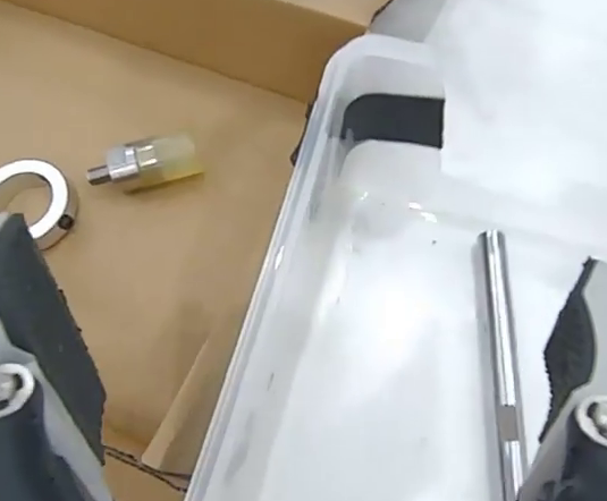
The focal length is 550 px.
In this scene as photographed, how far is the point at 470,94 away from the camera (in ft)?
1.04

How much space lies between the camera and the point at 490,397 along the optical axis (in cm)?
25.1

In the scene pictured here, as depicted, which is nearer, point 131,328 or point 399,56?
point 399,56

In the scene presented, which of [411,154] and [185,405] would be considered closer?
[185,405]

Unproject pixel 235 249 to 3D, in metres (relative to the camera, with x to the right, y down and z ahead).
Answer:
(-0.035, 0.000, 0.282)

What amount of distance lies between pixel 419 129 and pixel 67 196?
180 millimetres

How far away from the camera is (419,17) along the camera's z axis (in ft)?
1.11

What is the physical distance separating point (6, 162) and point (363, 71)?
215mm

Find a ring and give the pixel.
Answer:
(25, 195)

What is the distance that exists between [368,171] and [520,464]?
0.16 metres

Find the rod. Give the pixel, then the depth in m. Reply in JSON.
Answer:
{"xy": [499, 330], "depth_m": 0.258}

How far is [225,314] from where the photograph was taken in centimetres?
26.8

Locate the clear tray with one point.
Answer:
(379,398)

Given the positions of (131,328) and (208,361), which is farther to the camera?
(131,328)

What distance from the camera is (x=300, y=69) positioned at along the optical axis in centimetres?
30.0

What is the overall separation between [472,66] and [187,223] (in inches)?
7.64

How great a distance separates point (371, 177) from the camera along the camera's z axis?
11.60 inches

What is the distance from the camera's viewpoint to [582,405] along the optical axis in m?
0.09

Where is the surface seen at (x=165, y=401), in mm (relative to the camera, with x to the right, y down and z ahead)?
(-64, 70, 253)

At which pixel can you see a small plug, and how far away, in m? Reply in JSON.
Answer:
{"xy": [146, 161], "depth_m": 0.281}

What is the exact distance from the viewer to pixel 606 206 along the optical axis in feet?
0.94
